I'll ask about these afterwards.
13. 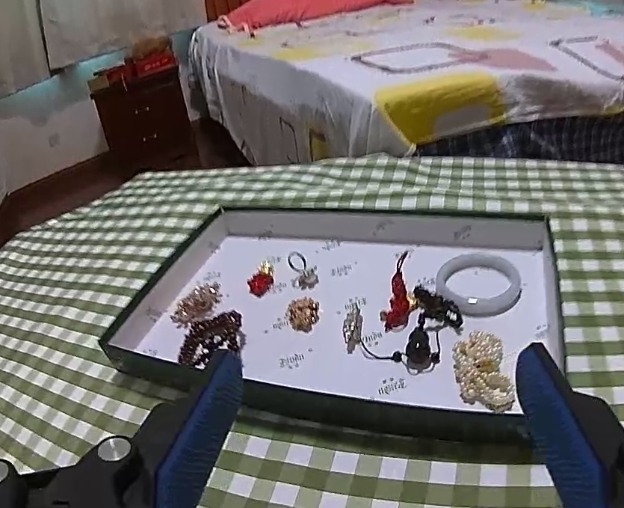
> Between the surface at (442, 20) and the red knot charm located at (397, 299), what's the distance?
132.6 cm
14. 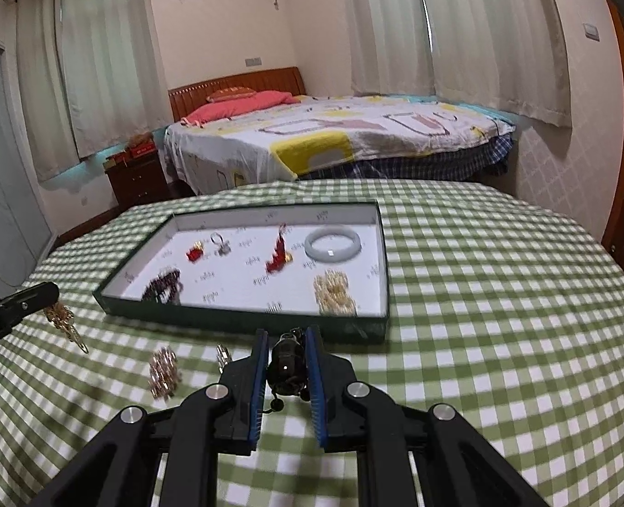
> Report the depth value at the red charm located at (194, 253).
36.1 cm
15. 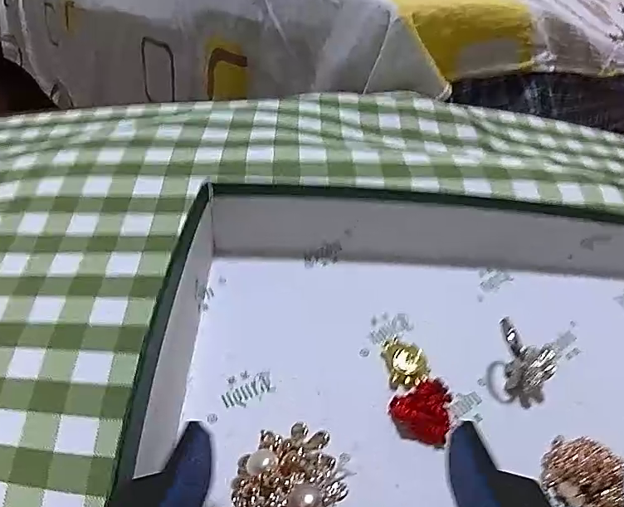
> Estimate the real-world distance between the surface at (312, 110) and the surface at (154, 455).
27.2 cm
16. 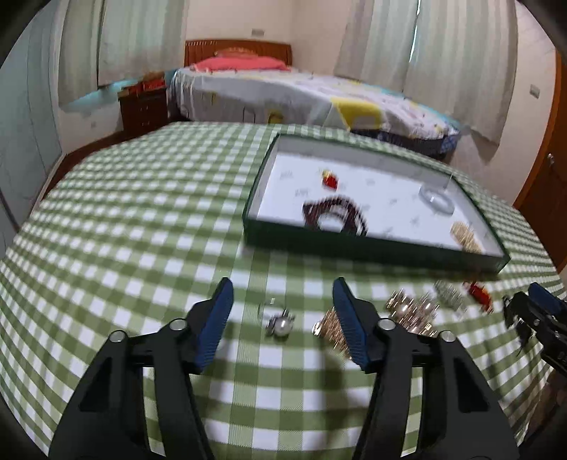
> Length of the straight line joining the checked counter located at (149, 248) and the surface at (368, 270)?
20.0 cm
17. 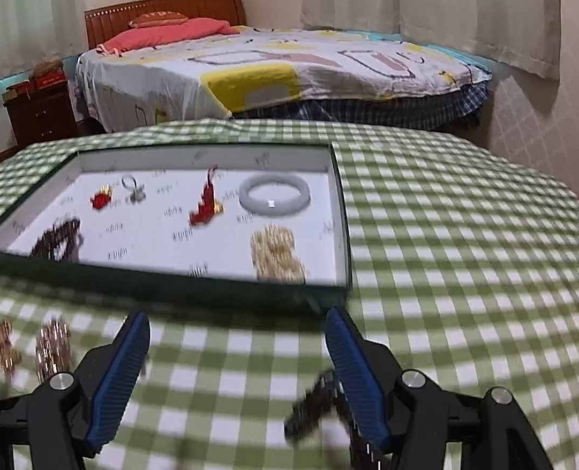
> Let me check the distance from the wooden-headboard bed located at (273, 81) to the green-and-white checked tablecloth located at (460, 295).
55.6 cm
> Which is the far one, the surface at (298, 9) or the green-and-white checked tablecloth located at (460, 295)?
the surface at (298, 9)
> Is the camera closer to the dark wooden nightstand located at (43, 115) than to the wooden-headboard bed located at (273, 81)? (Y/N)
N
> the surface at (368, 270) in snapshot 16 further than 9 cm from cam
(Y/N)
Y
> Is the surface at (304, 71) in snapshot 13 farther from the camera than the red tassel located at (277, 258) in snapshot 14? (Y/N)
Y
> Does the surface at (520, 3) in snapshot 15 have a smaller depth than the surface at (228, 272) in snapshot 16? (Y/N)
N
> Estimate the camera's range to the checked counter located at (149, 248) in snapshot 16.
17.3 cm
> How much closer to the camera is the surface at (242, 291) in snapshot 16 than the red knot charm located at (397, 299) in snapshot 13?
18.7 cm
